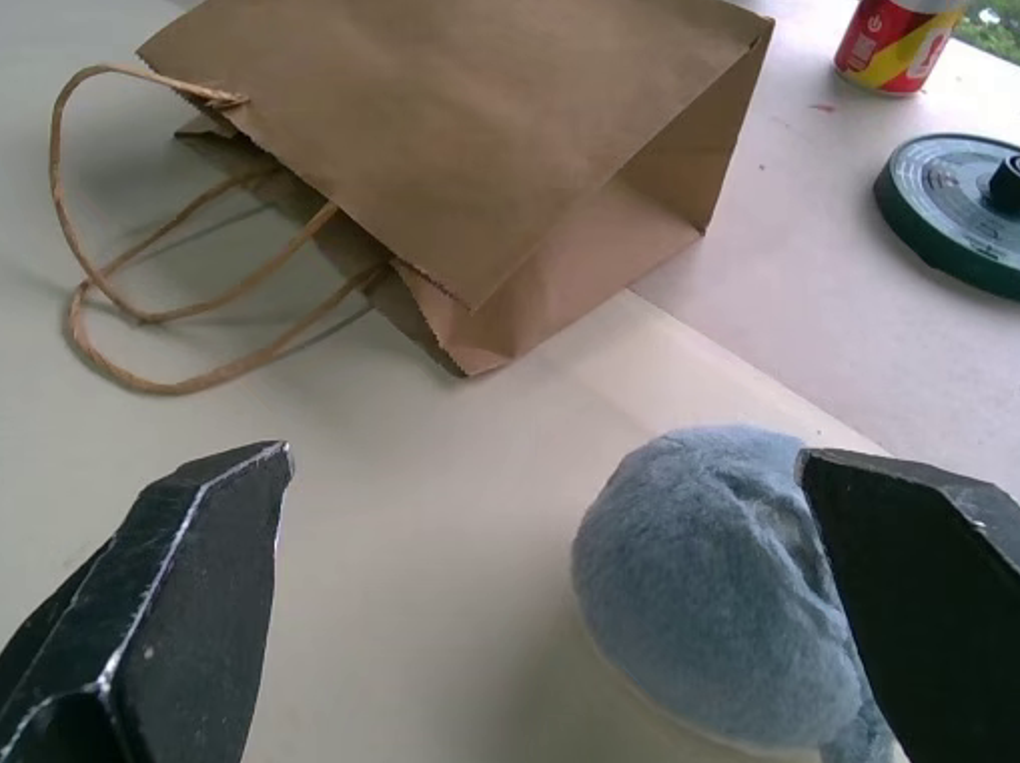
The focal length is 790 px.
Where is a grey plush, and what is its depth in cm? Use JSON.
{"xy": [718, 581], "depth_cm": 15.3}
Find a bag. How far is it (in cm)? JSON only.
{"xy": [475, 81], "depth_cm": 26.7}
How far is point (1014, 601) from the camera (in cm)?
6.5
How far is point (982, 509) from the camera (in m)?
0.074
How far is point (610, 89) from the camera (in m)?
0.262
